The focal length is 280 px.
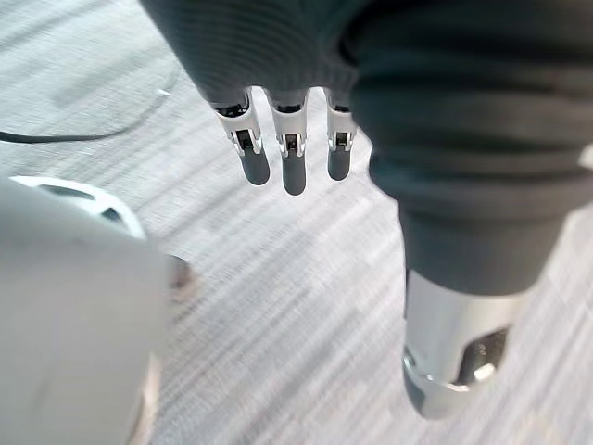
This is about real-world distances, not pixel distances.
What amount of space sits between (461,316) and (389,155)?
58 millimetres

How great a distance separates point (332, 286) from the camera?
60.2 centimetres

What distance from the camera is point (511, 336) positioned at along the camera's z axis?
805 millimetres

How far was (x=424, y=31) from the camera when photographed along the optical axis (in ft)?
0.181

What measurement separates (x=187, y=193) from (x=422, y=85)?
1.700ft

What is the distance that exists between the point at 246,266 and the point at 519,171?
51.1cm

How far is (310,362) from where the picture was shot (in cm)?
56.8

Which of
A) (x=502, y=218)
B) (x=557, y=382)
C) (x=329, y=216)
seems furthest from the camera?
(x=557, y=382)

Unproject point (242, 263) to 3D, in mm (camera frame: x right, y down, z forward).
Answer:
(-120, 66, 539)

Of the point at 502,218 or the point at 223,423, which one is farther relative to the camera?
the point at 223,423

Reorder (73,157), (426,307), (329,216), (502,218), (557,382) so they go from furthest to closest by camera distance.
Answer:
(557,382) → (329,216) → (73,157) → (426,307) → (502,218)

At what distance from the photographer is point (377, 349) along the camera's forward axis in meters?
0.627

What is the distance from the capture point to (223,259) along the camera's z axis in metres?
0.527

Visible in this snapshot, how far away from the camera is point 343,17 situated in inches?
2.04

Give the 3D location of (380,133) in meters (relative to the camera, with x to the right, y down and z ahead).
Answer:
(0.020, -0.024, 0.071)

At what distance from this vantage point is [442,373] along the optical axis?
103 mm

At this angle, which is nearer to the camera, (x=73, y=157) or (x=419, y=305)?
(x=419, y=305)

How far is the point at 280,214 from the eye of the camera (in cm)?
57.7

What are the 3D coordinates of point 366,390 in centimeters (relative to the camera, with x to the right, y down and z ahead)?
(13.6, 35.1, 60.7)

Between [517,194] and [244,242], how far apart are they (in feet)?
1.664

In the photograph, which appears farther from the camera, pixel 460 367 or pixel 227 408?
pixel 227 408

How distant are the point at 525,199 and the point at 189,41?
8.6 cm

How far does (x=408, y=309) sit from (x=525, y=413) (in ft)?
3.449
